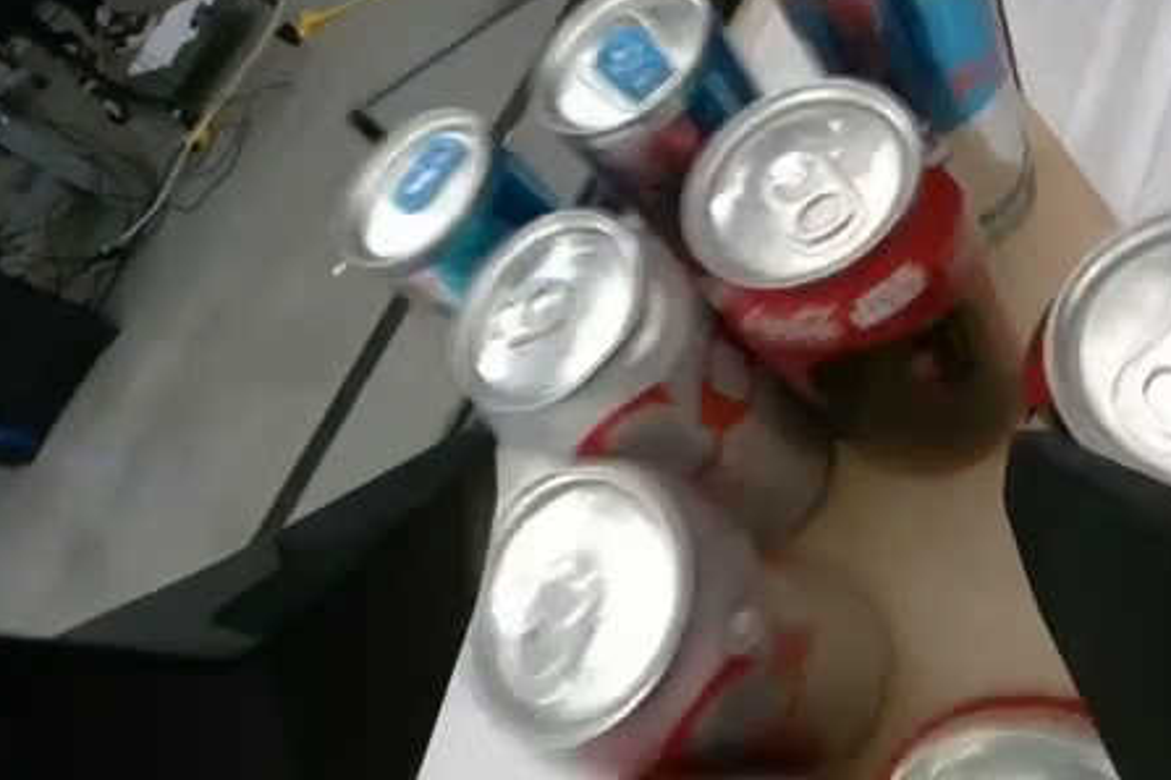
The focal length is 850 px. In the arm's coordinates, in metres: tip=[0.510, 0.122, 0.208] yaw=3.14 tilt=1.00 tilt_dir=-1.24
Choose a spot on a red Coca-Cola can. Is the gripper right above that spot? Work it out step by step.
Red Coca-Cola can: pixel (831, 234)
Where the gripper would land: (976, 670)
Offset right in the picture ≈ 0.005 m (measured in the arm's xy plane; from this camera angle, the point appears left of the landing spot)
Offset up in the picture ≈ 0.064 m
Picture right, in the arm's axes = (cos(yaw), sin(yaw)) = (cos(3.14), sin(3.14)) = (-1.000, 0.002)
Picture up, in the arm's axes = (-sin(yaw), cos(yaw)) = (-0.002, -1.000)
Move = offset right × picture right + offset up × picture up = 0.005 × (-1.000, 0.002) + 0.064 × (-0.002, -1.000) = (-0.005, -0.064) m
New position = tip + move = (0.510, 0.122) + (-0.005, -0.064) = (0.505, 0.058) m
Length of the move = √((-0.005)² + (-0.064)²) = 0.064 m
Lined up (within 0.02 m)? 0.064 ≥ 0.02, so no
